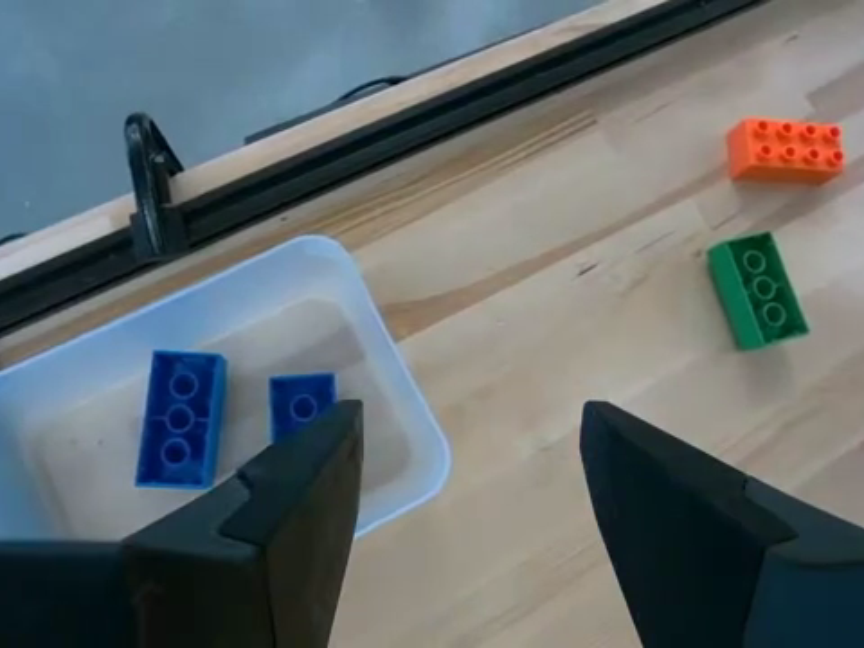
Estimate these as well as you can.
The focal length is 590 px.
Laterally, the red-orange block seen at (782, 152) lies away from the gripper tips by 20.6 centimetres right.
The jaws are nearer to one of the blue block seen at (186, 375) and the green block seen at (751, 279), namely the blue block.
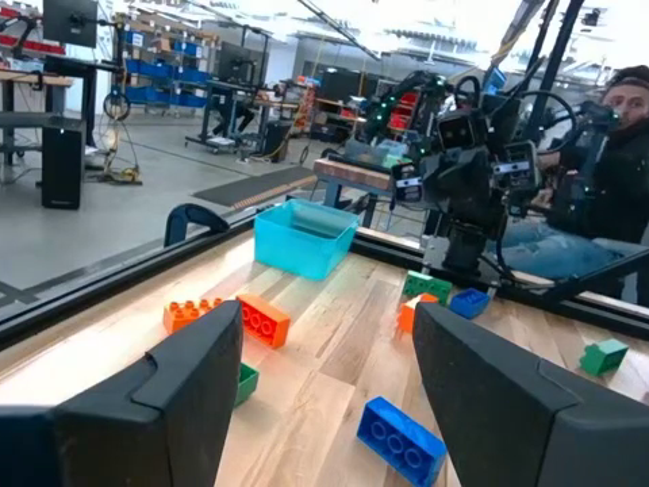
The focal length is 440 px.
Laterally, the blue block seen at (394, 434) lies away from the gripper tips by 6.2 centimetres right.
